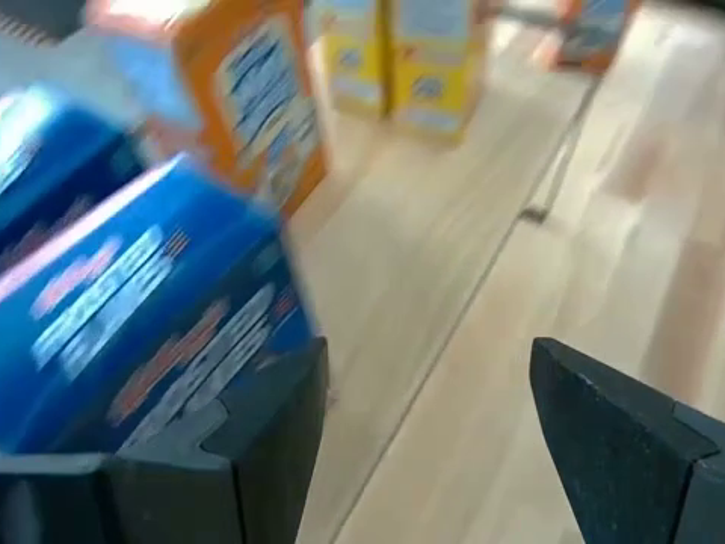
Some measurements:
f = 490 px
Query: Work out how far the surface at column 52, row 213 is from the camera's viewpoint.
(1) 1.8in
(2) 3.1in
(3) 1.1in
(4) 5.1in
Result: (4) 5.1in
Query: What's the distance to the surface at column 325, row 65 from the camera position?
(1) 22.9in
(2) 12.1in
Result: (2) 12.1in
Query: What's the distance from my viewpoint to the surface at column 724, row 296?
(1) 15.2in
(2) 30.4in
(3) 7.6in
Result: (1) 15.2in
Query: Work out how far the surface at column 724, row 296 is from the surface at column 47, row 55.
(1) 65.8in
(2) 107.0in
(3) 40.5in
(4) 24.9in
Result: (2) 107.0in
